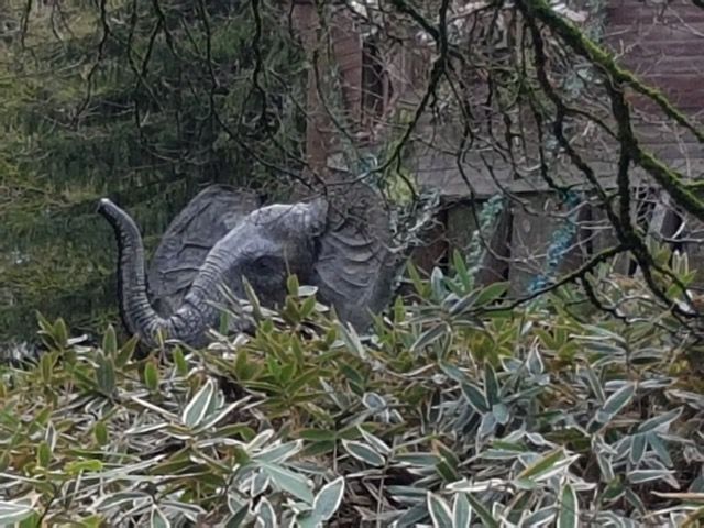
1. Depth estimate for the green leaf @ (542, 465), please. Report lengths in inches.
181.6 inches.
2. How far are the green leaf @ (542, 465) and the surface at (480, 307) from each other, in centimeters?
74.0 centimeters.
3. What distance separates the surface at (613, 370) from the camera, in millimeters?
5076 millimeters.
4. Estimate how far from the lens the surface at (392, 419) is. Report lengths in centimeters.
494.7 centimeters.
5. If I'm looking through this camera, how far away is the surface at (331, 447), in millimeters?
4813 millimeters.
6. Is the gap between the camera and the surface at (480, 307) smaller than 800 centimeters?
Yes.
